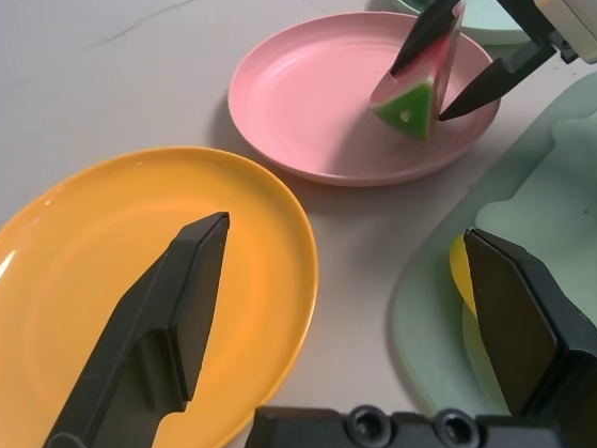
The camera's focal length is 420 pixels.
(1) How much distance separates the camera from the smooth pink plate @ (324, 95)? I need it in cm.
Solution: 32.3 cm
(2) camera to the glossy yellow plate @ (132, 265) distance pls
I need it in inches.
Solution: 10.5 in
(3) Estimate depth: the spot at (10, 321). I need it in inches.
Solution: 9.8 in
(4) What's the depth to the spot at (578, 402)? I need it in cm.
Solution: 7.7 cm
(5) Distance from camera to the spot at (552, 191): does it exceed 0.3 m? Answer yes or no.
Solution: no
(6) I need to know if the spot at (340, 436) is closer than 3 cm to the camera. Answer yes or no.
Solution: no
